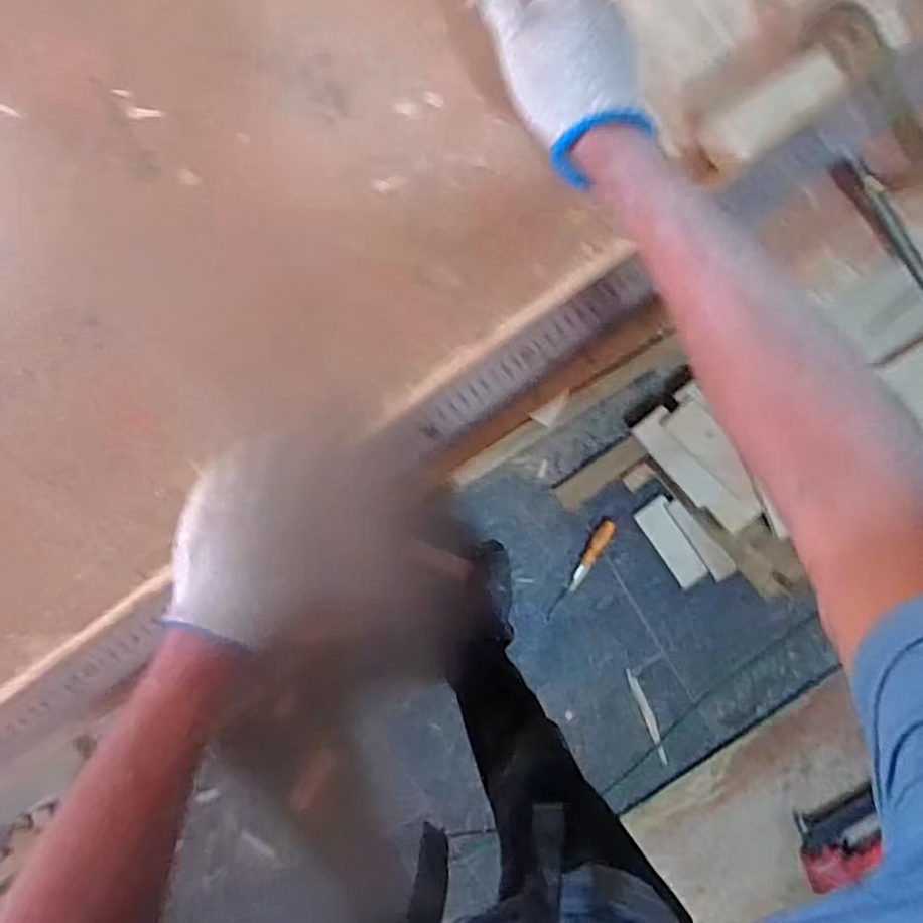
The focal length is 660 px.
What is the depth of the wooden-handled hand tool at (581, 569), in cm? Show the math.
Edge pixels: (614, 519), (545, 620)
Actual span parallel to the image plane ≈ 26.0 cm
Span in pixels = √((614 − 545)² + (620 − 519)²) = 122 px
Depth = focal length × actual span ÷ span in pixels = 660 × 26.0 ÷ 122 = 140.7 cm
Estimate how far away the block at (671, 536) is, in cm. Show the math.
Edge pixels: (647, 504), (695, 585)
Actual span parallel to the image plane ≈ 19.9 cm
Span in pixels = √((695 − 647)² + (585 − 504)²) = 94 px
Depth = focal length × actual span ÷ span in pixels = 660 × 19.9 ÷ 94 = 139.7 cm
